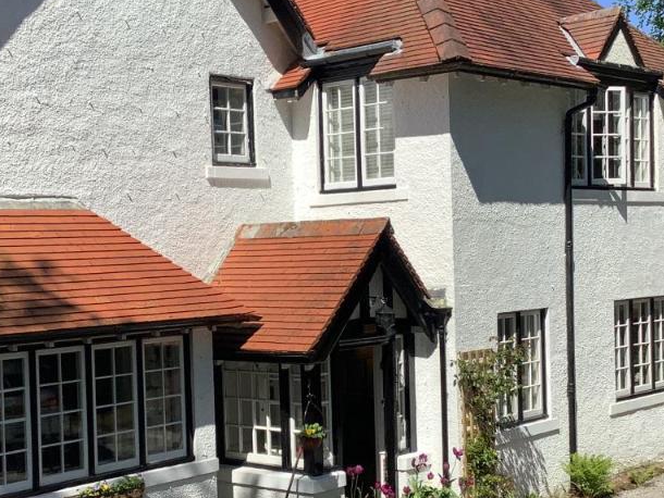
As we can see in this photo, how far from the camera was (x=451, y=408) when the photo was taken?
13515mm

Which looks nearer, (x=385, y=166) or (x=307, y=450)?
(x=307, y=450)

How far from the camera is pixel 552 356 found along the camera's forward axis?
595 inches

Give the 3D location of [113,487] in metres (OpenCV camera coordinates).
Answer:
(-2.28, 2.50, 10.56)

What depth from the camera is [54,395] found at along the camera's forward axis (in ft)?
34.3

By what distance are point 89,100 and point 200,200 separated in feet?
6.78

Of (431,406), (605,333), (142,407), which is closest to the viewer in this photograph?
(142,407)

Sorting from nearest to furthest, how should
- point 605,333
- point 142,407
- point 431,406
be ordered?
point 142,407 → point 431,406 → point 605,333

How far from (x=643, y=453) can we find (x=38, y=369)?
35.2ft

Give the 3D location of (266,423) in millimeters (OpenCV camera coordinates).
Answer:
(-810, 2147, 12536)

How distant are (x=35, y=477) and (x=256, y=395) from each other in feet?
10.8

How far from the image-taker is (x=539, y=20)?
53.1 ft

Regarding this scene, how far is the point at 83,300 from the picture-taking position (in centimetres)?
1052

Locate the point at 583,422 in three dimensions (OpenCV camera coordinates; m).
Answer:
(3.81, 2.63, 15.68)

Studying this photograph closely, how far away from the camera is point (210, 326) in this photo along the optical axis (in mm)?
11674

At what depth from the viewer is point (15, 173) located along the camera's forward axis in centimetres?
1142

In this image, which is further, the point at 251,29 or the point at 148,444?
the point at 251,29

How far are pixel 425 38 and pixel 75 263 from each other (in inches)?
217

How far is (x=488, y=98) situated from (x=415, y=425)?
449 cm

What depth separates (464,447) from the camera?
13471 millimetres

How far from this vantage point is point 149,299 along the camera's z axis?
36.8ft

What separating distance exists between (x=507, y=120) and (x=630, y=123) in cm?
359

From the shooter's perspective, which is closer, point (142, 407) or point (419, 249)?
point (142, 407)
